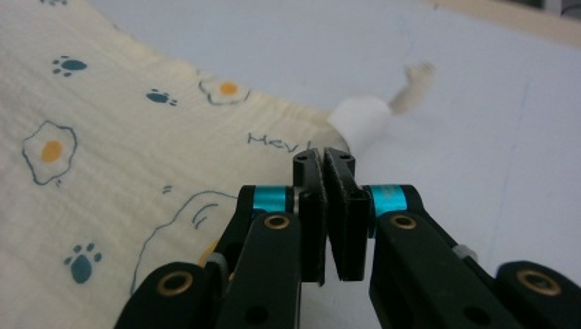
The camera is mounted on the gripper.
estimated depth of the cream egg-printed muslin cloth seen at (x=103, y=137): 157 millimetres
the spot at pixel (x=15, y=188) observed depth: 141 millimetres
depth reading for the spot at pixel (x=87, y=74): 183 millimetres
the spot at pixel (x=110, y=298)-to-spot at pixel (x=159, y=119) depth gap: 48 millimetres
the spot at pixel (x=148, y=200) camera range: 137 millimetres
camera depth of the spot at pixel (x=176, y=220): 132 millimetres
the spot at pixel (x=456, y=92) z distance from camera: 173 millimetres
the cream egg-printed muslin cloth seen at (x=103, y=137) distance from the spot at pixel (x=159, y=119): 30 millimetres
